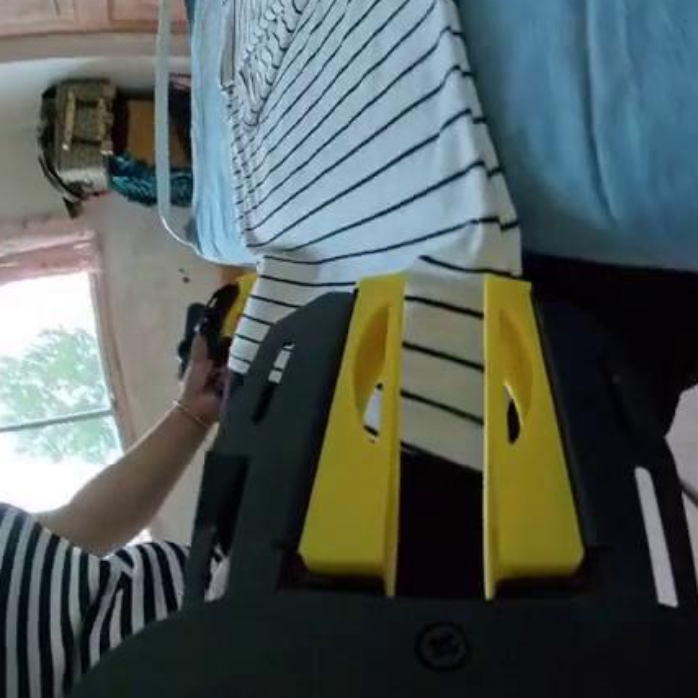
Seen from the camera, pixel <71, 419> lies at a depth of 3.929 meters.
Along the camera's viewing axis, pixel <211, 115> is 1.030 meters out.
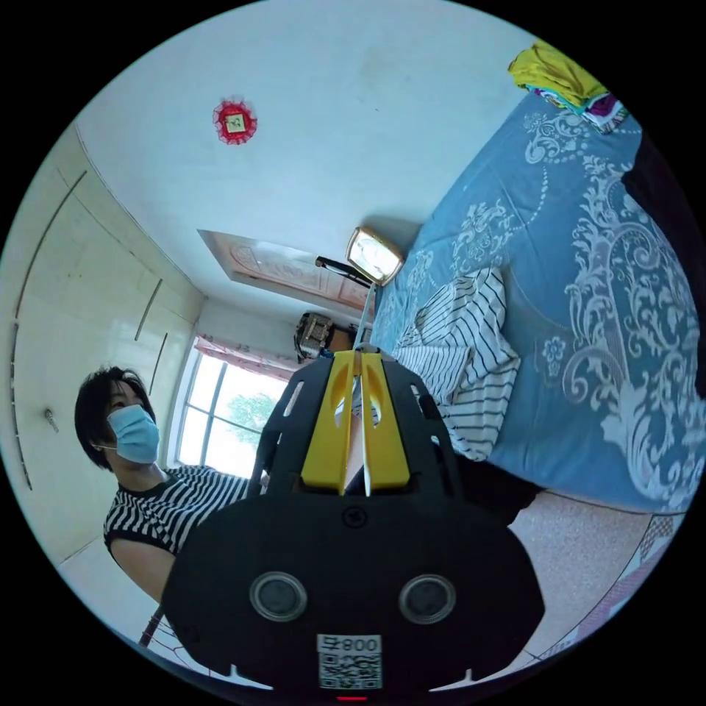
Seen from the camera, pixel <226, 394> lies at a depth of 4.054 meters.
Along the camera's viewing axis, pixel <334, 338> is 3.558 meters out.
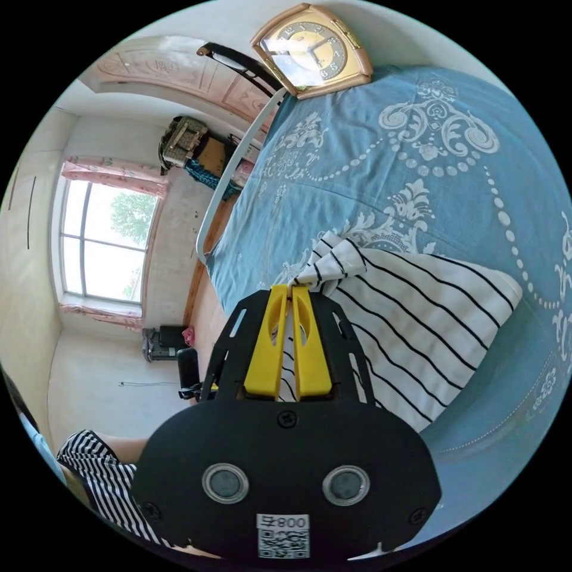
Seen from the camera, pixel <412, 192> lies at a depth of 0.213 meters.
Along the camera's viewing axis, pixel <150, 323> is 3.299 meters out.
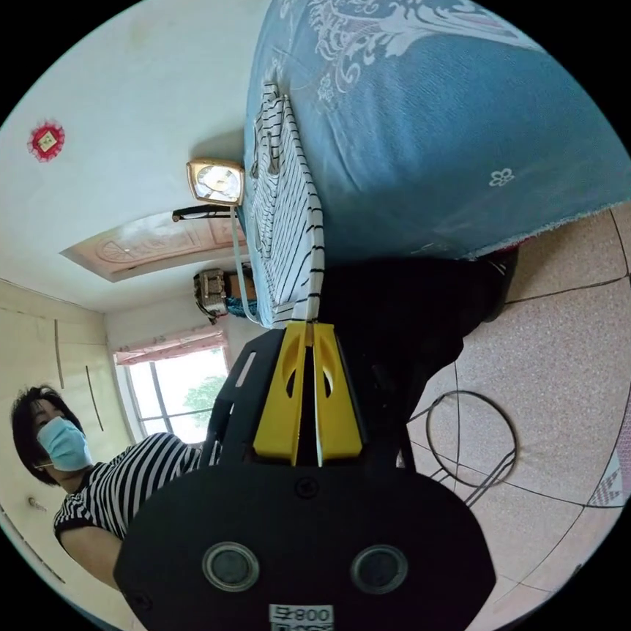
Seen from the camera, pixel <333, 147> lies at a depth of 0.200 meters.
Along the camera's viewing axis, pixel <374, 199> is 0.197 meters out.
